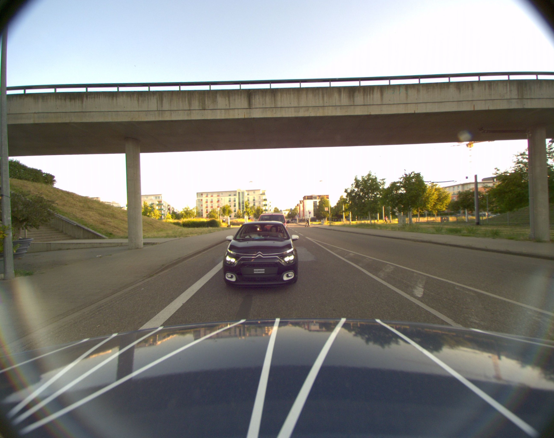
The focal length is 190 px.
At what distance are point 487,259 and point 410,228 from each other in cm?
1374

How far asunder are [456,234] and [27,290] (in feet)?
70.7

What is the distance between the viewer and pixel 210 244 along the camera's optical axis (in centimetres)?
1164

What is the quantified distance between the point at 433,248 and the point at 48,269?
1640 cm

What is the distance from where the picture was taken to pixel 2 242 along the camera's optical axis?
15.8 ft

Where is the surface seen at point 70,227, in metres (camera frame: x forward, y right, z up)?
(14.42, -15.39, -0.43)

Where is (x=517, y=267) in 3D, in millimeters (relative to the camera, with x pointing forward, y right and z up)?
(6142, 7560, -1457)

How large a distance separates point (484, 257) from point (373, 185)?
19.3 metres

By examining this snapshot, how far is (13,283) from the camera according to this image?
5029 mm

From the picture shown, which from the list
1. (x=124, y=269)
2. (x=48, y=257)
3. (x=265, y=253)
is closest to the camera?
(x=265, y=253)

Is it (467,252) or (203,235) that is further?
(203,235)

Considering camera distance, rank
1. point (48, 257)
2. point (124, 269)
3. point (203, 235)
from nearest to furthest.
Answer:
point (124, 269), point (48, 257), point (203, 235)

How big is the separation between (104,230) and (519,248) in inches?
1035

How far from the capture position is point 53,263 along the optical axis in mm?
7576

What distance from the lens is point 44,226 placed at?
911 centimetres

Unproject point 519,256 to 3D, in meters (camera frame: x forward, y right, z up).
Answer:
(7.46, 9.25, -1.37)

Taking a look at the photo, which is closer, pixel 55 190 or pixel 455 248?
pixel 455 248

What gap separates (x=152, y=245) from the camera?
37.3 feet

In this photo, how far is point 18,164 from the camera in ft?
57.5

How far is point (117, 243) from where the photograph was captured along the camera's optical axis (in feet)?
41.1

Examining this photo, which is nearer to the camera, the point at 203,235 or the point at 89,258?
the point at 89,258

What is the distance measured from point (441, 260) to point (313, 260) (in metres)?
4.79

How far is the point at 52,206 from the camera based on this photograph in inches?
365
